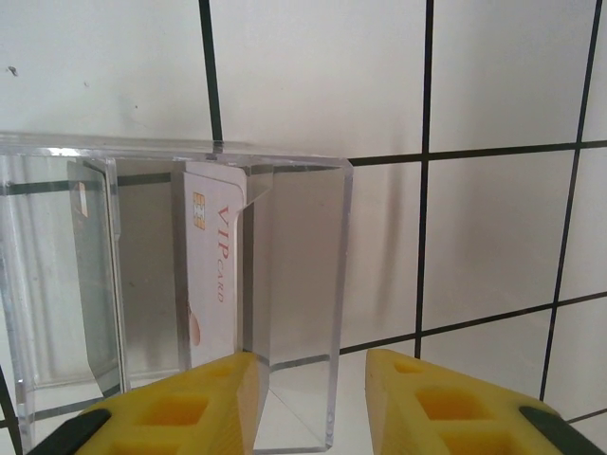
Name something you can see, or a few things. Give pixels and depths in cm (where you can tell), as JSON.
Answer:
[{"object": "gold chip", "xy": [199, 210], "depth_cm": 12.0}, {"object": "clear plastic tray", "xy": [302, 256]}]

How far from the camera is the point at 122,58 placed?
0.141 metres

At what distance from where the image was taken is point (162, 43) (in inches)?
5.64

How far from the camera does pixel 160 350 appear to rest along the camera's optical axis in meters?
0.170

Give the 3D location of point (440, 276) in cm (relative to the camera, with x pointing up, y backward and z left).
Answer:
(-2.5, -20.8, -7.6)

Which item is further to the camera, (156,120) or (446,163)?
(446,163)

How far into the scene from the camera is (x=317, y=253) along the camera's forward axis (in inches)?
7.19

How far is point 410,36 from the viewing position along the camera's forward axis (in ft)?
0.558

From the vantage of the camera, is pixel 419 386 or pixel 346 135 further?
pixel 346 135

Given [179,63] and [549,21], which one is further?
[549,21]

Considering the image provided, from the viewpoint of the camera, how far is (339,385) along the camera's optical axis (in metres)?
0.207

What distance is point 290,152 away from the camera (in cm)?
16.7

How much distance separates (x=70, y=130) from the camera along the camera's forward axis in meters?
0.141

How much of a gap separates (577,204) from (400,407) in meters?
0.224

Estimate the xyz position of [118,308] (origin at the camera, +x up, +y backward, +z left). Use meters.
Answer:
(-0.033, -0.159, 0.079)

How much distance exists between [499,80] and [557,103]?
4.2cm

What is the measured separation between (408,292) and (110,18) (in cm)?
18.3

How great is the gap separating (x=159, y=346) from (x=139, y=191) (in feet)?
0.232
